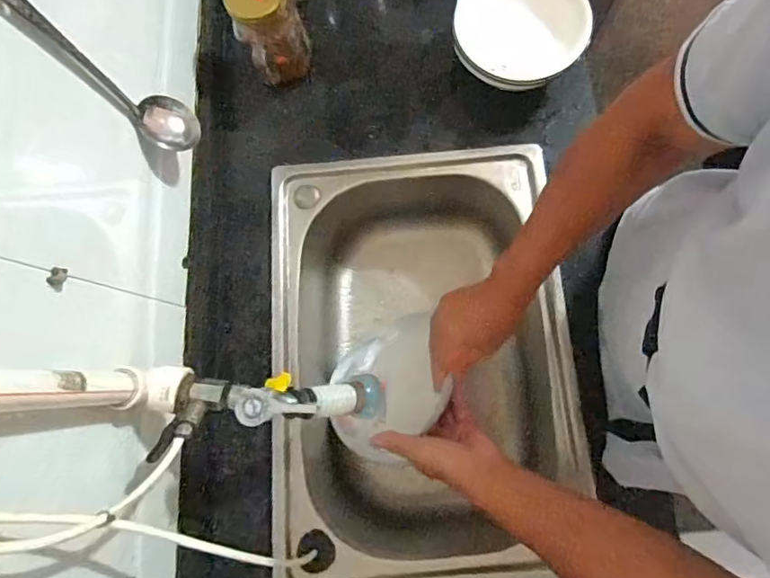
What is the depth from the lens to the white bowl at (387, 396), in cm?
70.2
